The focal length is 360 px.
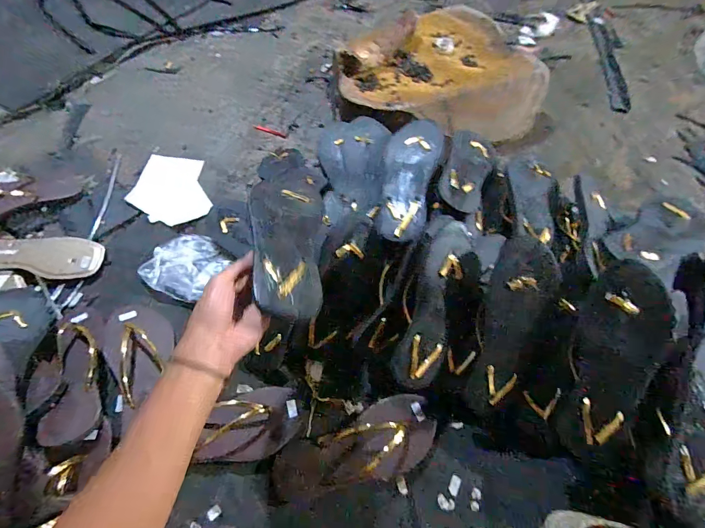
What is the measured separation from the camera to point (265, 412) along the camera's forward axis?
0.526 metres

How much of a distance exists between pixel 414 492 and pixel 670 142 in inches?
38.05

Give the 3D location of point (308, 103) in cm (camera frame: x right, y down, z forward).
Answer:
(-11.3, -41.3, 92.0)

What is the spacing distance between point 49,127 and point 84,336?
592mm

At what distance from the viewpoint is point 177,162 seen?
0.815 meters

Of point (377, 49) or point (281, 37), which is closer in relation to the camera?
point (377, 49)

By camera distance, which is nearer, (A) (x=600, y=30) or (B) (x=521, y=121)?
(B) (x=521, y=121)

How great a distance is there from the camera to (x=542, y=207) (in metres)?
0.569

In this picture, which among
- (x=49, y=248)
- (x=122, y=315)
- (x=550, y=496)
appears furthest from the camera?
(x=49, y=248)

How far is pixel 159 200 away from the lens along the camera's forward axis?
75.3cm

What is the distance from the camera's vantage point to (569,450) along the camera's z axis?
18.28 inches

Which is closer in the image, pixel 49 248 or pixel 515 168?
pixel 515 168

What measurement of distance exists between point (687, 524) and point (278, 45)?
1.297m

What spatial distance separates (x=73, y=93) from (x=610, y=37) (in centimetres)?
144.4

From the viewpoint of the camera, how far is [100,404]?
1.625 ft

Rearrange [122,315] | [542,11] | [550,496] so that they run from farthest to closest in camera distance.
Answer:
[542,11]
[122,315]
[550,496]

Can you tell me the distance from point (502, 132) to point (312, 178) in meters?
0.388

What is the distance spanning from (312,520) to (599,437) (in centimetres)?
38.1

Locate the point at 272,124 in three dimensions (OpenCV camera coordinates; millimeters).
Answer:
(-198, -349, 893)

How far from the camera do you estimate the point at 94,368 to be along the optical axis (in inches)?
20.88

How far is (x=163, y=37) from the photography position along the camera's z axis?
1.031 metres

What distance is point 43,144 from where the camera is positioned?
83.1 centimetres

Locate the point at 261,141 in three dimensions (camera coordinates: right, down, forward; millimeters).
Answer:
(-217, -292, 854)
